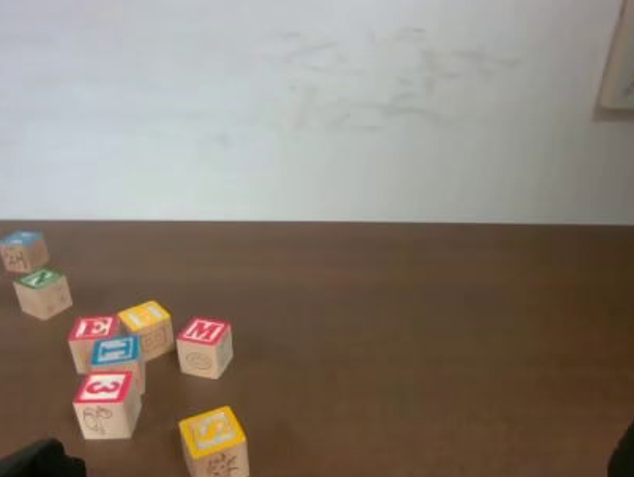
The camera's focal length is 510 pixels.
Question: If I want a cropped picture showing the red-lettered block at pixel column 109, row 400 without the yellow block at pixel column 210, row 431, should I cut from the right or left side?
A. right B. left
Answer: A

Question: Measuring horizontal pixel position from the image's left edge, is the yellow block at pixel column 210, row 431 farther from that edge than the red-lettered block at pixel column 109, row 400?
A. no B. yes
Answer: B

